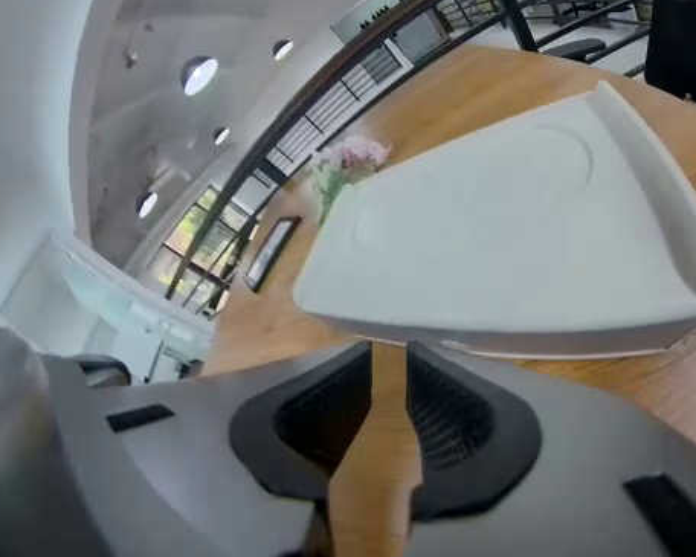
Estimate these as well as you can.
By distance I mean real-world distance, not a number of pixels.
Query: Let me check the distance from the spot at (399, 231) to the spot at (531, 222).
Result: 3.1 inches
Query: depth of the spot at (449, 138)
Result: 10.6 inches
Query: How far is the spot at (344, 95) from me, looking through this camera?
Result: 170.0 inches
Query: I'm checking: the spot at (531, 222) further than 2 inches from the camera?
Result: Yes
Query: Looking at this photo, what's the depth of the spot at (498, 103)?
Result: 8.7 inches
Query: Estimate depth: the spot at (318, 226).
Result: 17.8 inches
